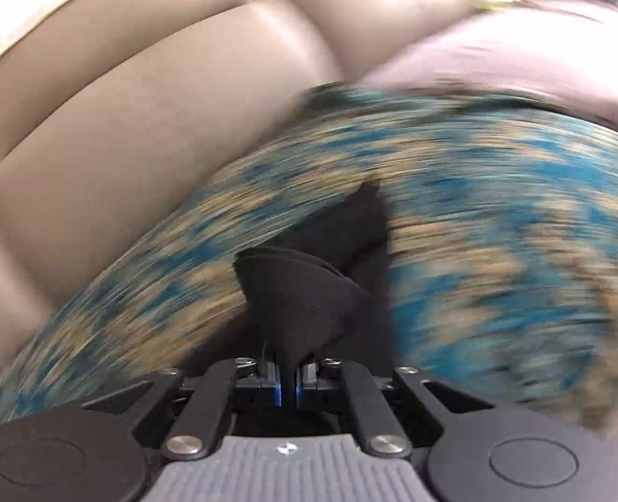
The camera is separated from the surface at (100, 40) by 0.413 m.
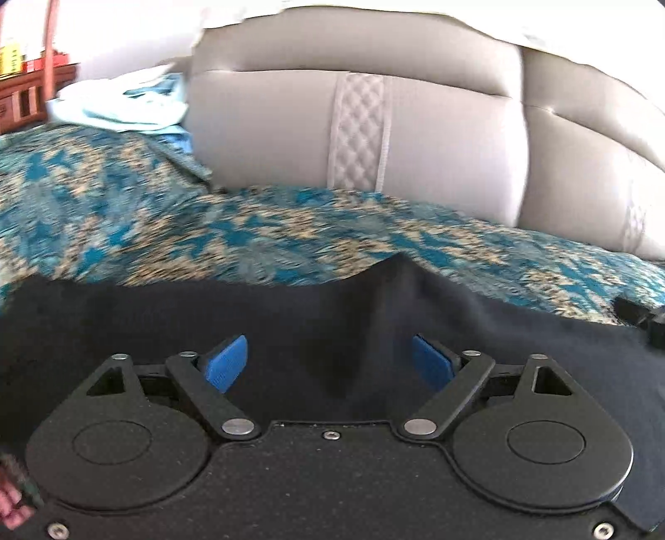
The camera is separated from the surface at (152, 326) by 0.186 m.
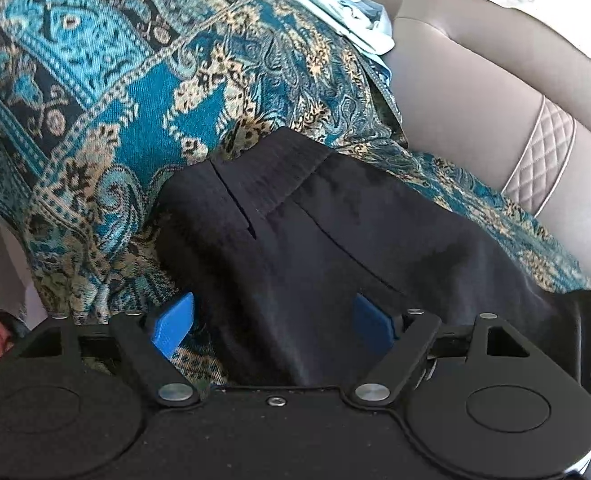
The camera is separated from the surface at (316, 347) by 0.158 m.
